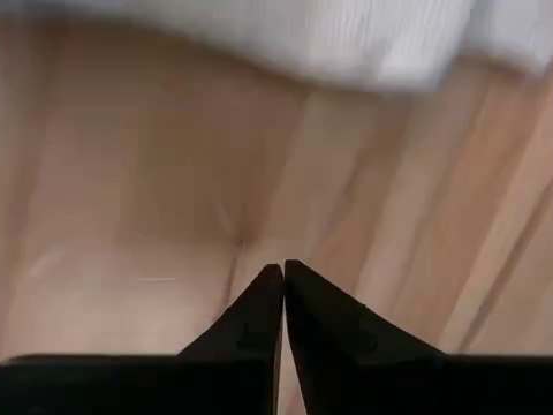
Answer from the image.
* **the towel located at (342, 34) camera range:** 0.106 m
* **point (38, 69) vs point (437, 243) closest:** point (38, 69)
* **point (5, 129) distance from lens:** 0.086 m
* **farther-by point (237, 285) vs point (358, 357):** 0.060 m
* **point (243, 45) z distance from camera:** 0.098 m
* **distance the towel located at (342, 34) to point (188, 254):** 0.076 m
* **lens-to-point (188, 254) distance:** 0.108 m
